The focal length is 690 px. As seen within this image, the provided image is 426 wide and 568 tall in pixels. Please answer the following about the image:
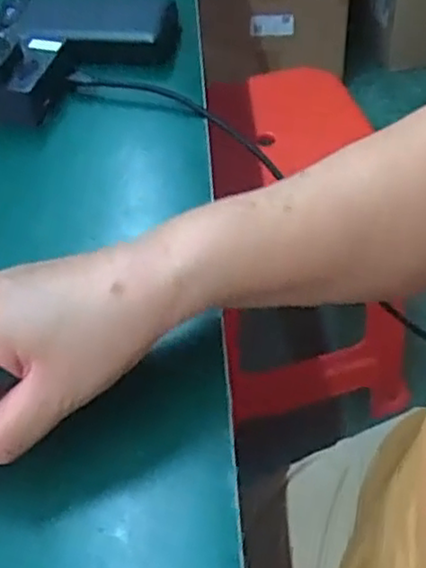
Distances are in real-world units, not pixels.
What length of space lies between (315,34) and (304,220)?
1.488m

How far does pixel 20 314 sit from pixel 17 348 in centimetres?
1.4

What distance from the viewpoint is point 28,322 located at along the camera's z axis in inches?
11.80

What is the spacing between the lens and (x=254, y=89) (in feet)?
3.086

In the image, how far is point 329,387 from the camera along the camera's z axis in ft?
3.677

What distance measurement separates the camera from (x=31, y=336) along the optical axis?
0.984ft

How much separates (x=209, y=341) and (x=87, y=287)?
3.88 inches

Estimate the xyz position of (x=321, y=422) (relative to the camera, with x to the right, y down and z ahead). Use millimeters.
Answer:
(170, 216, 1113)

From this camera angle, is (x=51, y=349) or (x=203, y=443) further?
(x=203, y=443)

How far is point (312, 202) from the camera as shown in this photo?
349 millimetres

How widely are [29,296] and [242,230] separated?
10.3cm

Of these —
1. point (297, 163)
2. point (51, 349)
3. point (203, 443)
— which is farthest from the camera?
point (297, 163)

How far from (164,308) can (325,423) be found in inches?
33.21

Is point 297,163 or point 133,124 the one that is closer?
point 133,124

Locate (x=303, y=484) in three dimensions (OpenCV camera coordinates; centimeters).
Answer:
(6.3, 13.8, 49.7)

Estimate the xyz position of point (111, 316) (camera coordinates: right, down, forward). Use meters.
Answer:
(-0.044, 0.014, 0.308)

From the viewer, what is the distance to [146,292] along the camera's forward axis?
0.313m

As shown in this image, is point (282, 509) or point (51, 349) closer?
point (51, 349)

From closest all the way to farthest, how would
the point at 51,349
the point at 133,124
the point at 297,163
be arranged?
the point at 51,349, the point at 133,124, the point at 297,163

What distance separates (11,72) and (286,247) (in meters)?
0.293

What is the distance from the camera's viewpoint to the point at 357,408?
1.132 m

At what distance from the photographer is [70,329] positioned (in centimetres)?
30.3

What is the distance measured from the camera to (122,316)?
30.9cm
